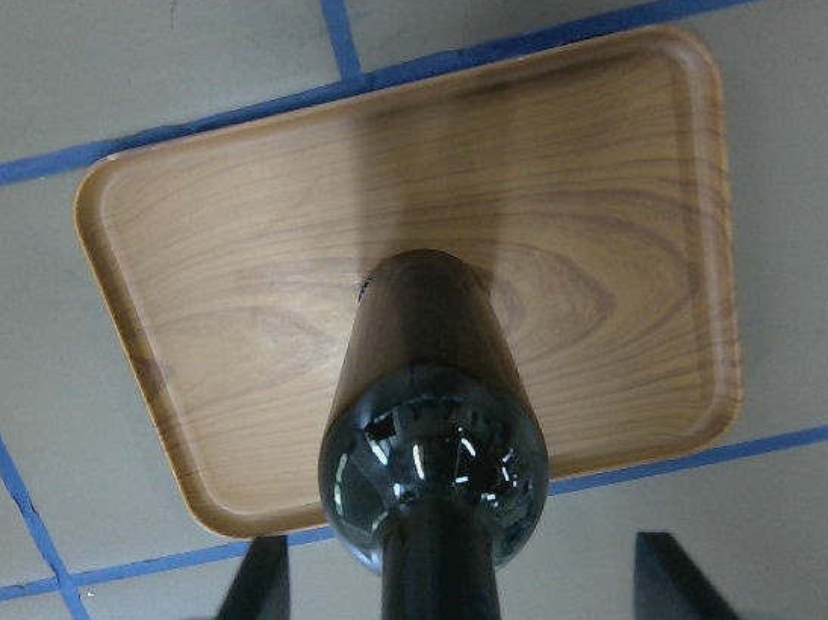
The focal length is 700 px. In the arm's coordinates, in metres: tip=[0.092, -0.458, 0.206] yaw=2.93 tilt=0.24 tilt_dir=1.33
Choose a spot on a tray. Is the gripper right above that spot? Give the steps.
Tray: at (562, 168)
Spot straight below the gripper: (454, 531)
Offset right in the picture ≈ 0.063 m
Offset up in the picture ≈ 0.059 m
Picture right, in the arm's axes = (cos(yaw), sin(yaw)) = (cos(2.93), sin(2.93)) = (-0.978, 0.210)
Picture up, in the arm's axes = (-sin(yaw), cos(yaw)) = (-0.210, -0.978)
Move = offset right × picture right + offset up × picture up = 0.063 × (-0.978, 0.210) + 0.059 × (-0.210, -0.978) = (-0.074, -0.044) m
New position = tip + move = (0.092, -0.458) + (-0.074, -0.044) = (0.018, -0.502) m
Length of the move = √((-0.074)² + (-0.044)²) = 0.086 m
Lined up (within 0.02 m)? 0.086 ≥ 0.02, so no
